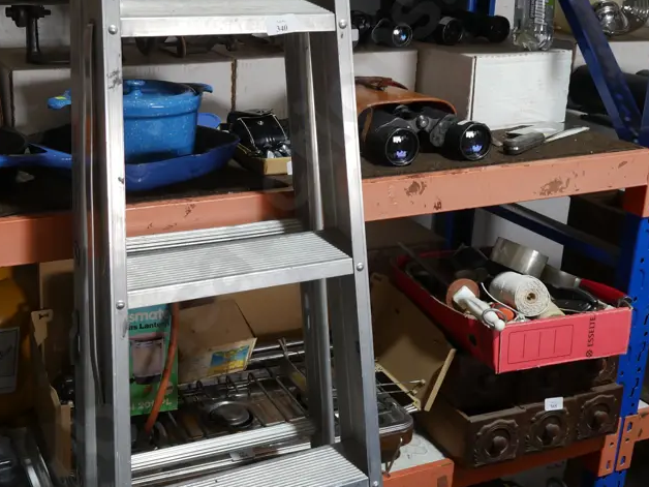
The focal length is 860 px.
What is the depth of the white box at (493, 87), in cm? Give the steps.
Edges: (415, 85), (568, 87)
Actual size ≈ 31.1 cm
Size in the image = √((568 - 415)² + (87 - 85)²) = 153 px
Distance = focal length · actual size / size in the image = 860 · 31.1 / 153 = 174.8 cm
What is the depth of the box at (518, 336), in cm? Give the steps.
Edges: (393, 283), (632, 316)
Actual size ≈ 44.2 cm
Size in the image = √((632 - 393)² + (316 - 283)²) = 241 px
Distance = focal length · actual size / size in the image = 860 · 44.2 / 241 = 157.7 cm
